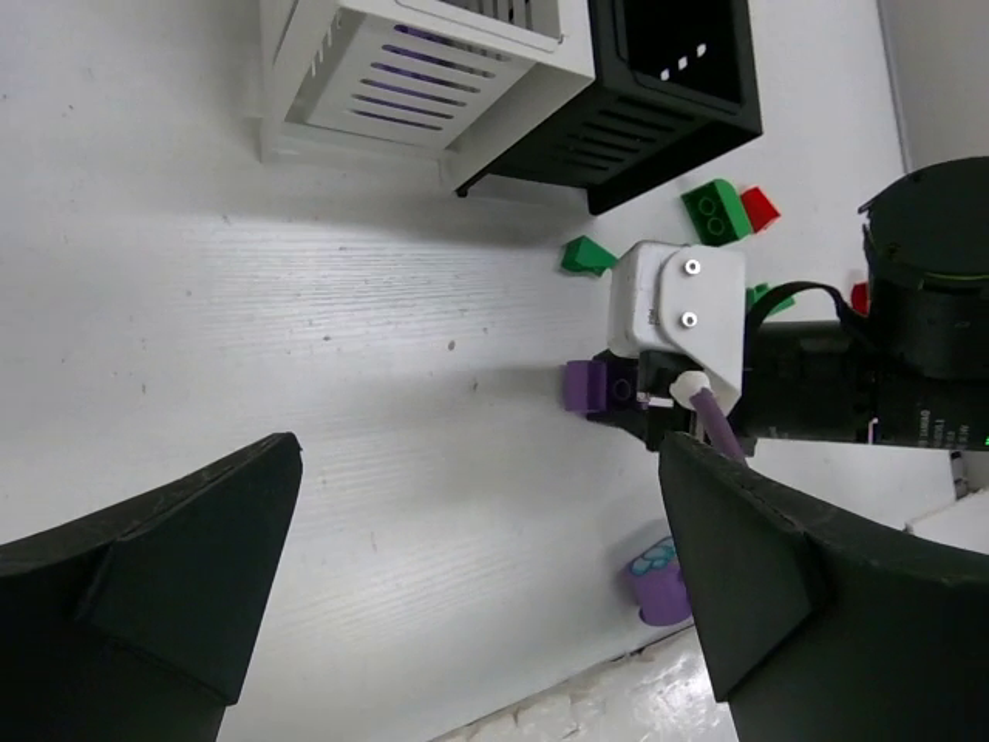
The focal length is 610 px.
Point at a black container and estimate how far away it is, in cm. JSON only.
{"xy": [671, 101], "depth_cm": 26.6}
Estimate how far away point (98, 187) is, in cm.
26.3
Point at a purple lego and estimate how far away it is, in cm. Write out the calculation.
Pixel: (657, 578)
Edge pixels: (649, 551), (669, 625)
Size in the image = sqrt((669 - 649)^2 + (625 - 551)^2) = 77 px
Physical size: about 4.6 cm
Depth = focal length * physical size / size in the image = 610 * 4.6 / 77 = 36.4 cm
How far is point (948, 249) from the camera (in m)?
0.190
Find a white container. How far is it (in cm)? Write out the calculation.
Pixel: (444, 81)
Edge pixels: (266, 95), (574, 95)
Size in the image = 574 - 266 = 308 px
Physical size: about 14.0 cm
Depth = focal length * physical size / size in the image = 610 * 14.0 / 308 = 27.7 cm
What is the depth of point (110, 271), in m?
0.262
